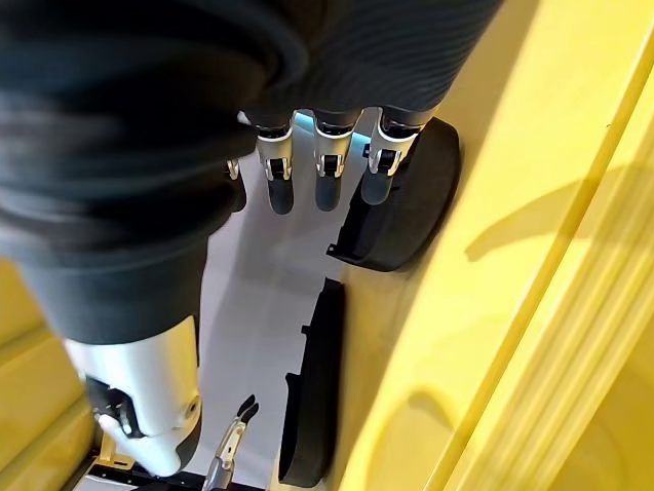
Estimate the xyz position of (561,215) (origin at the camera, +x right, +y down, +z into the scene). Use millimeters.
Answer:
(98, -12, 142)

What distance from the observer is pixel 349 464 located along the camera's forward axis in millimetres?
292

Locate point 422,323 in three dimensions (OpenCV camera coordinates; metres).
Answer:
(0.069, 0.057, 0.238)

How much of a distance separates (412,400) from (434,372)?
3.1 centimetres

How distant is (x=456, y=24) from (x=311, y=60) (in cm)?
3.0

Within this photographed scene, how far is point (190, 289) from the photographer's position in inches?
2.86

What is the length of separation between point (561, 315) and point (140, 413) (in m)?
0.15

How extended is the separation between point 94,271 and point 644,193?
17.2 centimetres

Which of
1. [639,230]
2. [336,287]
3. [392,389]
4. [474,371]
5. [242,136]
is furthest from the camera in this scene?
[336,287]

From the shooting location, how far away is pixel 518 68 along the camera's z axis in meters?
0.23

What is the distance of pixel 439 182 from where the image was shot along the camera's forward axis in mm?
257

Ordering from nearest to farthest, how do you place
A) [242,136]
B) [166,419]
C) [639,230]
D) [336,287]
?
[242,136]
[166,419]
[639,230]
[336,287]

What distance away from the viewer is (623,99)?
0.433ft

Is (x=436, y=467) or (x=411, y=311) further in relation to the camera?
(x=411, y=311)

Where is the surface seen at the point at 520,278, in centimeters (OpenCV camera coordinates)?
(8.7, 1.5, 15.2)

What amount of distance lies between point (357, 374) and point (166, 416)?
30.6 cm

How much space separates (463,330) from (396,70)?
0.481 ft

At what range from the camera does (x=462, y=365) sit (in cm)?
17.0

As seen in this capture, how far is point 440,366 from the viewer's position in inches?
7.50

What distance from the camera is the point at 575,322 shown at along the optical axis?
13.0 cm

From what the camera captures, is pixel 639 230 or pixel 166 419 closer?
pixel 166 419

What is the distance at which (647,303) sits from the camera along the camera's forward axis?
12.7 cm

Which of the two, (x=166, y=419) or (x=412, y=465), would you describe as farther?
(x=412, y=465)
